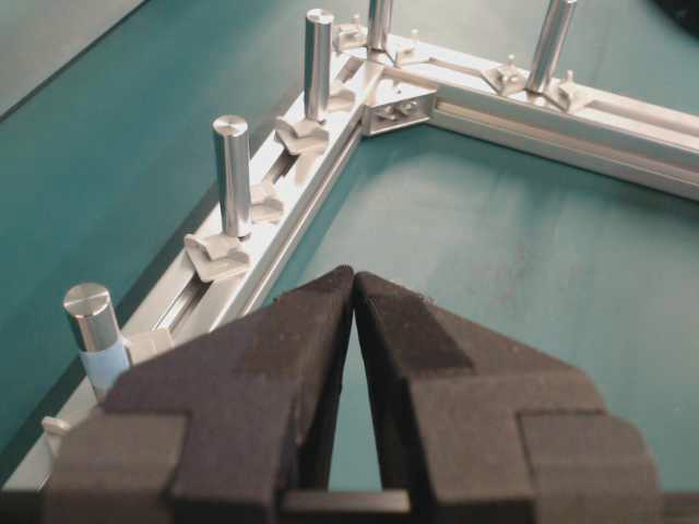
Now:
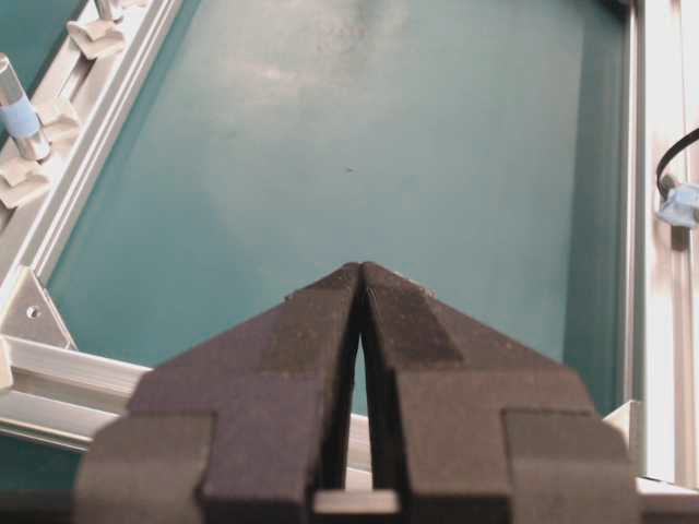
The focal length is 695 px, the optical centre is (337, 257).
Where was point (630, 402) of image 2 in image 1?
out of view
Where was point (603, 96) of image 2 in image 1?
out of view
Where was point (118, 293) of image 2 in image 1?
out of view
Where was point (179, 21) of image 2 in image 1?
[309, 239]
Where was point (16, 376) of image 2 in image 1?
out of view
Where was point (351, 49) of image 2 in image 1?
[511, 298]
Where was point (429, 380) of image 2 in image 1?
on the gripper
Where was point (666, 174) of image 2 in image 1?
out of view
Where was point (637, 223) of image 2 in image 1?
out of view
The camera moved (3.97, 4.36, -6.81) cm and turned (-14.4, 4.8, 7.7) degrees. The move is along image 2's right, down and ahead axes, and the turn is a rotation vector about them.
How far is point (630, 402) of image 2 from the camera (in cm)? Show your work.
In image 1: out of view, so can't triangulate
Depth ≈ 25.6 cm
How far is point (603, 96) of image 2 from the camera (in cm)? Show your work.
In image 1: out of view, so can't triangulate
Depth ≈ 36.2 cm
